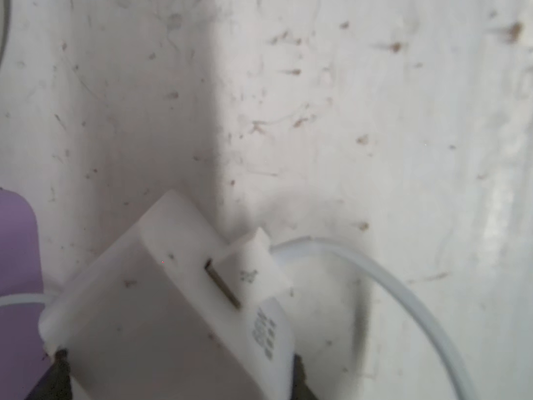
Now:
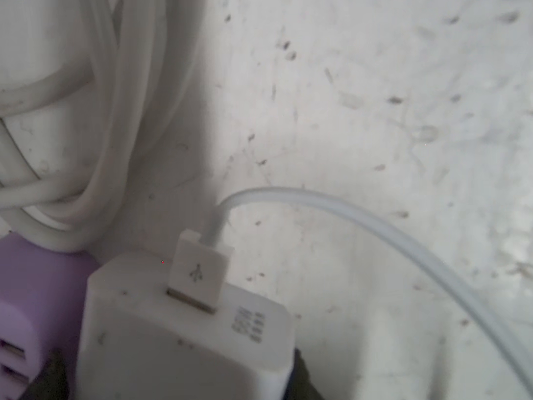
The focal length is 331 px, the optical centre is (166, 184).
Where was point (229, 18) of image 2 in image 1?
out of view
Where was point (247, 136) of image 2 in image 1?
[62, 46]
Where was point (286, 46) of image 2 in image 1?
out of view
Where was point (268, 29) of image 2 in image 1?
out of view
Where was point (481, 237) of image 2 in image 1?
[227, 104]
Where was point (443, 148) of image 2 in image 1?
[188, 32]
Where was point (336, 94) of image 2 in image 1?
out of view
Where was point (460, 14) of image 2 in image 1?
out of view
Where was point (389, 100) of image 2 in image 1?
out of view
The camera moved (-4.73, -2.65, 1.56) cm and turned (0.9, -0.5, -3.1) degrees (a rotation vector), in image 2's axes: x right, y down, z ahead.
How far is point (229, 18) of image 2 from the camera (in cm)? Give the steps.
Same point in image 1: out of view, so can't triangulate
Depth ≈ 7.5 cm
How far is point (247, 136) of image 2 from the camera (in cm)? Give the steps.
Same point in image 1: (62, 46)
Lens distortion: small, but non-square pixels can throw off triangulation
Depth ≈ 8.1 cm
